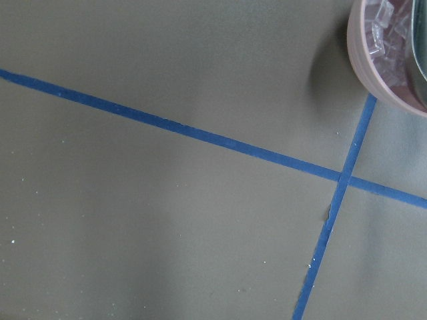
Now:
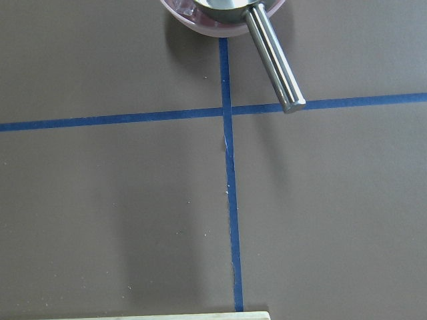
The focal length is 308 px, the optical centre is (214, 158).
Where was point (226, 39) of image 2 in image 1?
[376, 100]
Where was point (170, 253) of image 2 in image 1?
[222, 309]
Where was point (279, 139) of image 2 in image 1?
[385, 228]
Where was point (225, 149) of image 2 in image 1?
[325, 219]
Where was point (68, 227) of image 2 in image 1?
[115, 242]
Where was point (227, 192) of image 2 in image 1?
[309, 265]
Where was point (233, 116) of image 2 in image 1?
[348, 186]
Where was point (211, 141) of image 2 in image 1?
[315, 204]
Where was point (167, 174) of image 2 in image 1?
[253, 223]
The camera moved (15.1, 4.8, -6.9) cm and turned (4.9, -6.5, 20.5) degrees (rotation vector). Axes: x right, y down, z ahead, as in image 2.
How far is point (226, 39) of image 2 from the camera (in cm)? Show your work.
Same point in image 1: (376, 100)
Lens distortion: small
Corrected for the turn = (376, 100) rotated by (-4.9, 6.5, -20.5) degrees = (391, 62)
Disparity in x = 391 - 226 = 165 px
Pixels from centre = 391 - 214 = 177 px
Depth = (focal length * move right - pixels from centre * move ahead) / disparity = (308 * 15.1 - 177 * (-6.9)) / 165 = (4650.8 - (-1221.3)) / 165 = 5872.1 / 165 = 35.6 cm
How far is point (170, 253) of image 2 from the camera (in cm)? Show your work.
Same point in image 1: (222, 309)
Lens distortion: small
Corrected for the turn = (222, 309) rotated by (-4.9, 6.5, -20.5) degrees = (319, 326)
Disparity in x = 319 - 170 = 149 px
Pixels from centre = 319 - 214 = 105 px
Depth = (focal length * move right - pixels from centre * move ahead) / disparity = (308 * 15.1 - 105 * (-6.9)) / 149 = (4650.8 - (-724.5)) / 149 = 5375.3 / 149 = 36.1 cm
